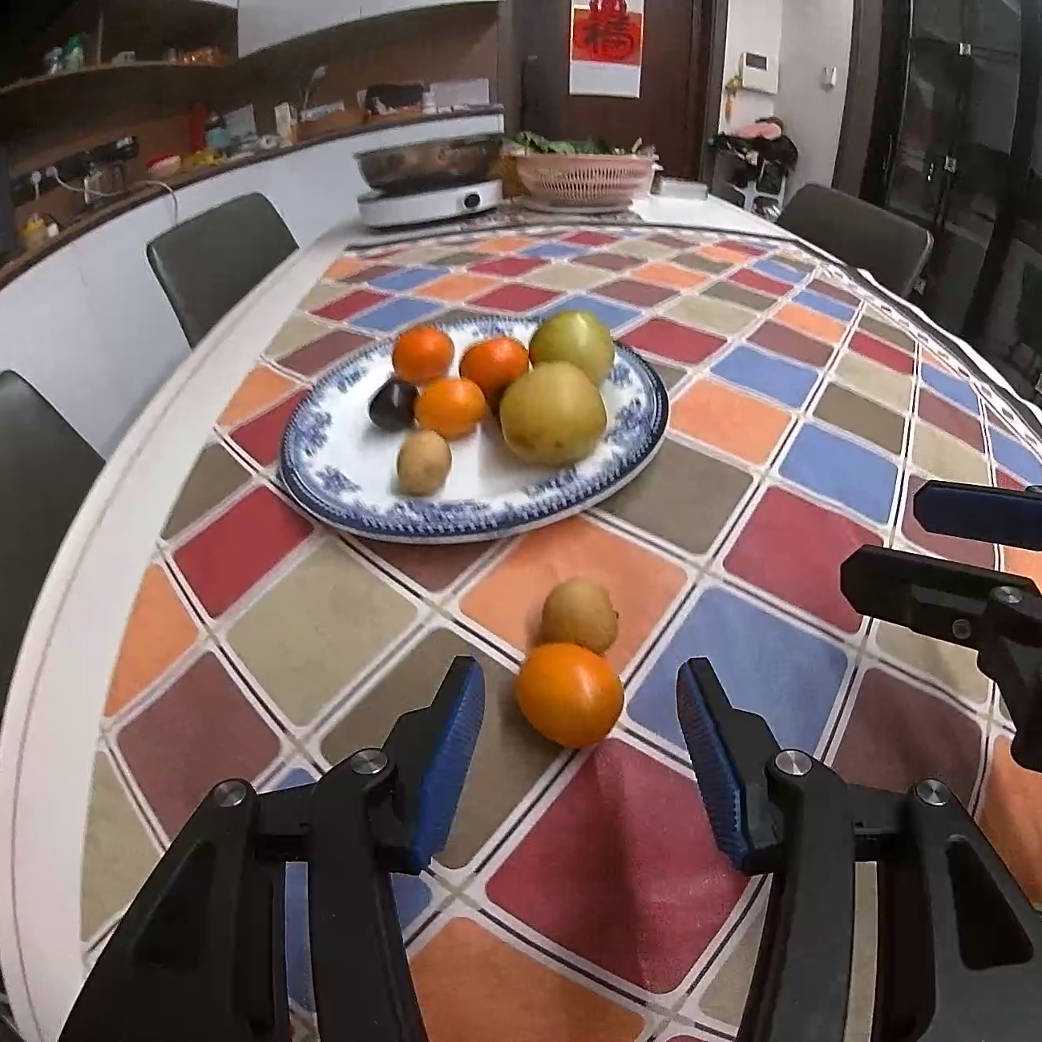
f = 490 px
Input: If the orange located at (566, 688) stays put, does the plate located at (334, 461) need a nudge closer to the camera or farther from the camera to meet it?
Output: closer
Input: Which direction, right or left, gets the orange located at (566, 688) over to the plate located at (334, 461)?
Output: left
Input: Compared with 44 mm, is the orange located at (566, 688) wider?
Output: Nope
